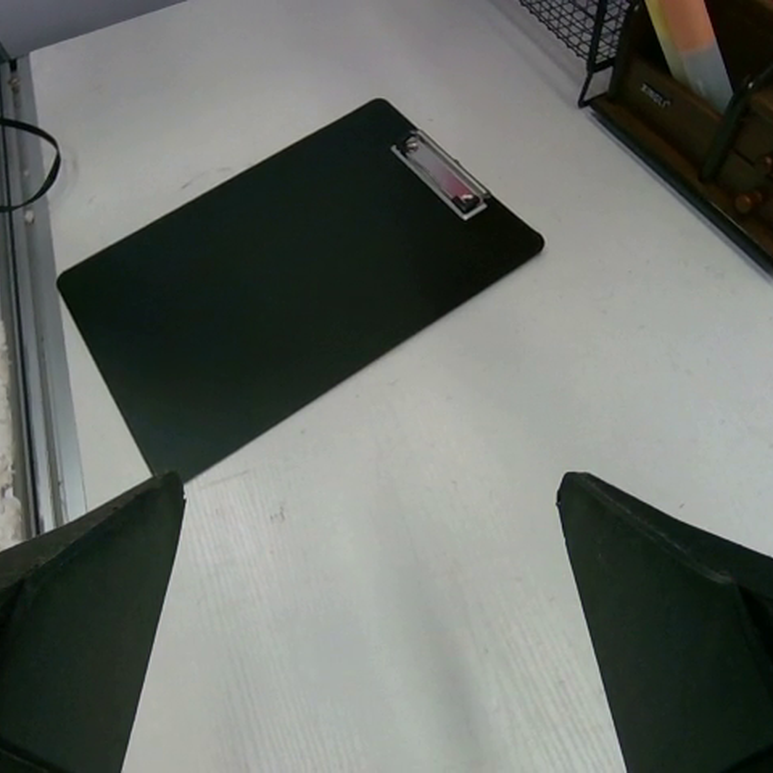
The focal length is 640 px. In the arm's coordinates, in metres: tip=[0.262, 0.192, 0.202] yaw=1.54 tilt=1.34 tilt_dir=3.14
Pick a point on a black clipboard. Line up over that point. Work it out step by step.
Black clipboard: at (234, 310)
Spot straight below the gripper: (416, 628)
Gap right in the image ≈ -0.121 m
Gap up in the image ≈ 0.217 m
Image right, in the arm's axes = (cos(yaw), sin(yaw)) = (cos(1.54), sin(1.54)) = (0.031, 1.000)
Image up, in the arm's axes = (-sin(yaw), cos(yaw)) = (-1.000, 0.031)
Move = gap right * image right + gap up * image up = -0.121 * (0.031, 1.000) + 0.217 * (-1.000, 0.031) = (-0.221, -0.114) m
New position = tip + move = (0.262, 0.192) + (-0.221, -0.114) = (0.041, 0.078) m
Distance to move = sqrt((-0.221)^2 + (-0.114)^2) = 0.249 m
Lined up before the move (within 0.02 m)? 0.249 >= 0.02, so no
